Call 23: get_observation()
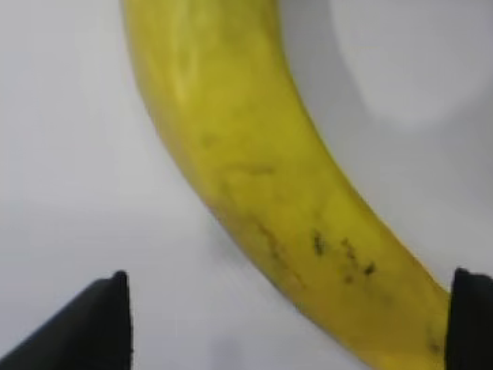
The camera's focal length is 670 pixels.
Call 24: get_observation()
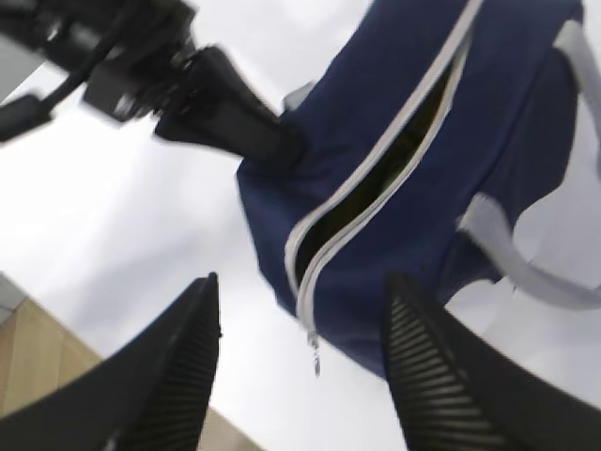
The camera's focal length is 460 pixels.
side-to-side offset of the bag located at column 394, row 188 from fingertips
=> 4.8 centimetres right
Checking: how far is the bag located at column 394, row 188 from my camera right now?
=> 22.1 centimetres
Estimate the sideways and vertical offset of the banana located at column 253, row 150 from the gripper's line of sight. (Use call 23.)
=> 0.7 centimetres left, 1.6 centimetres up
